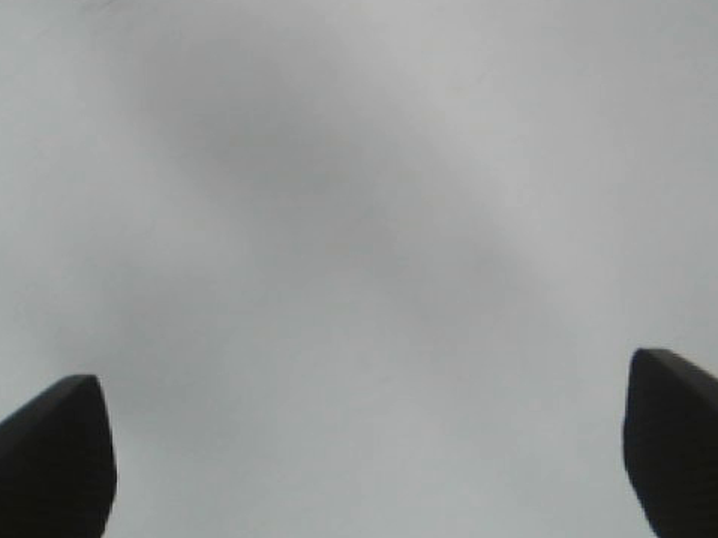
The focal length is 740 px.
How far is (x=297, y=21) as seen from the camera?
9.97 inches

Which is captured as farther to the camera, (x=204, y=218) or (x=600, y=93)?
(x=600, y=93)

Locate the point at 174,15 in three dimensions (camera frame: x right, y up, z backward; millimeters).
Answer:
(-61, 84, -244)

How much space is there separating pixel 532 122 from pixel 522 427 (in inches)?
4.37

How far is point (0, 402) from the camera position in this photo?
230mm

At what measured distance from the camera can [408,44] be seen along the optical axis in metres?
0.262

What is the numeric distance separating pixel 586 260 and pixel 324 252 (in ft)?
0.324

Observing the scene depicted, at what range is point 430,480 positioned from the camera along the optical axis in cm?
25.7

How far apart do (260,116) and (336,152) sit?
29mm

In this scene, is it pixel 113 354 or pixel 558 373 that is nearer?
pixel 113 354

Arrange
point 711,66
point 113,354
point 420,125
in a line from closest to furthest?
1. point 113,354
2. point 420,125
3. point 711,66

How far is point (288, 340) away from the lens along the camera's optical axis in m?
0.248

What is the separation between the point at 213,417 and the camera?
24.2cm

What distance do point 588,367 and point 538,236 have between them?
0.051 metres

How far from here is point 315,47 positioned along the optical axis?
0.254 metres

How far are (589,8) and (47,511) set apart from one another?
0.257m

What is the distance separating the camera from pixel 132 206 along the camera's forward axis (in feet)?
0.783

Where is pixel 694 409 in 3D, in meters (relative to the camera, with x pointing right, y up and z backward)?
(0.045, -0.019, -0.100)

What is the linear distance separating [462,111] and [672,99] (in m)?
0.087

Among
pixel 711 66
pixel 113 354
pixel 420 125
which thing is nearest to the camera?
pixel 113 354

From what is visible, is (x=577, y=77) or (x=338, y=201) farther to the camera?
(x=577, y=77)

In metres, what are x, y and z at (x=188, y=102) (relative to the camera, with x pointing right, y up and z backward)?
(-0.056, 0.055, -0.244)

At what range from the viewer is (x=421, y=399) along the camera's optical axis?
25.7 cm
